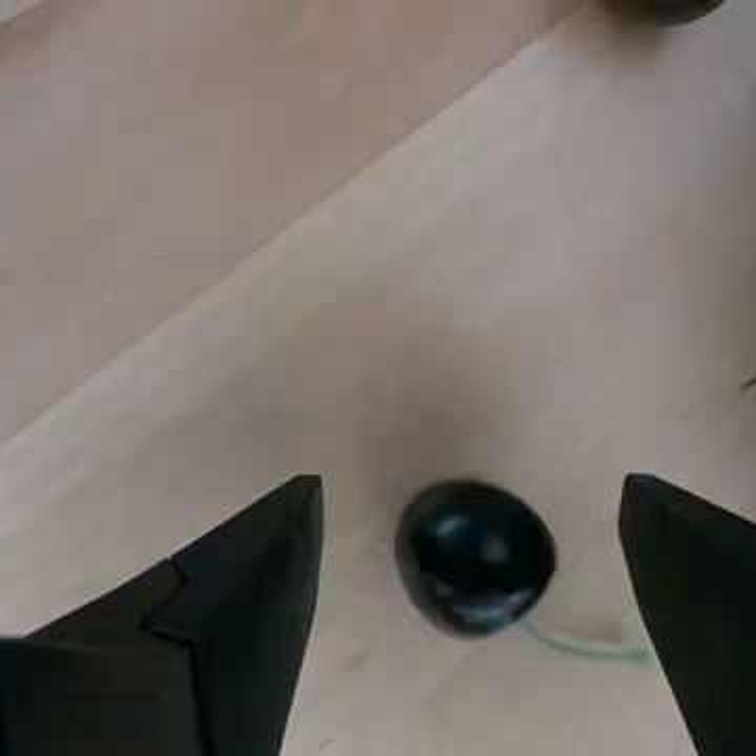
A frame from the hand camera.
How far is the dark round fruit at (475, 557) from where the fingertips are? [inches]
0.4 inches
